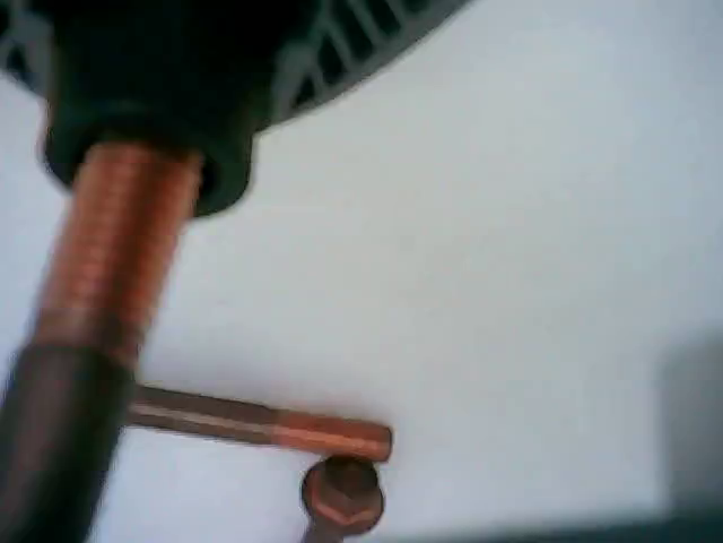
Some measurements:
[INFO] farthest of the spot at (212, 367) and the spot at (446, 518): spot at (212, 367)
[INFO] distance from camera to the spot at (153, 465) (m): 0.202
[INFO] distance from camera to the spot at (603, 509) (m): 0.213
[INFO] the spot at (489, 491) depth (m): 0.213
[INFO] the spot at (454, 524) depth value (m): 0.202
